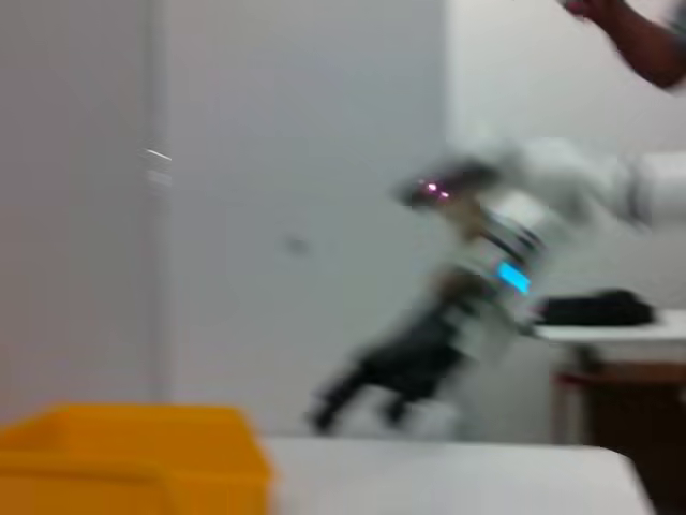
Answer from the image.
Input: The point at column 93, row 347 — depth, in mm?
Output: 784 millimeters
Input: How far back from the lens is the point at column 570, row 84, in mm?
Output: 2634 millimeters
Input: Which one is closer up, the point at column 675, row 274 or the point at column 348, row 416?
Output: the point at column 348, row 416
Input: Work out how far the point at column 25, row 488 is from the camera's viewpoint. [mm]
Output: 486 millimeters
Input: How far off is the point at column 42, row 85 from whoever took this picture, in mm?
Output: 711 millimeters
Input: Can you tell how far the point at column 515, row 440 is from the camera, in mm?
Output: 2759 millimeters
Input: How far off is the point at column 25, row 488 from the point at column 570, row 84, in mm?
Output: 2596 millimeters
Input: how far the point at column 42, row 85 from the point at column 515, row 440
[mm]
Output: 2495 millimeters
